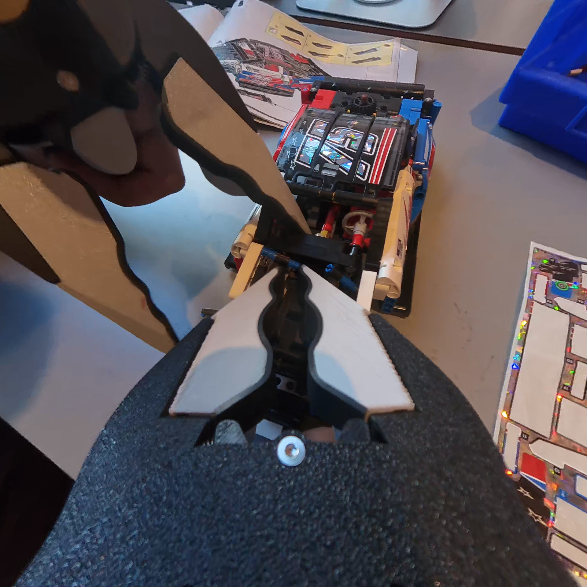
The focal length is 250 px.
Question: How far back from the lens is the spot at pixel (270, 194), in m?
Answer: approx. 0.131 m

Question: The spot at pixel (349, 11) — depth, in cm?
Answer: approx. 37.7 cm

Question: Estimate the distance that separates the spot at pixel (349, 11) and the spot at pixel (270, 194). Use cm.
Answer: approx. 46.3 cm

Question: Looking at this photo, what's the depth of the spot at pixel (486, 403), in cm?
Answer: approx. 15.1 cm

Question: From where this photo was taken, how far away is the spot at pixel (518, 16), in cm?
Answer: approx. 34.7 cm

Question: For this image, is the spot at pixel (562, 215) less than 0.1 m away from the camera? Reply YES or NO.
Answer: NO

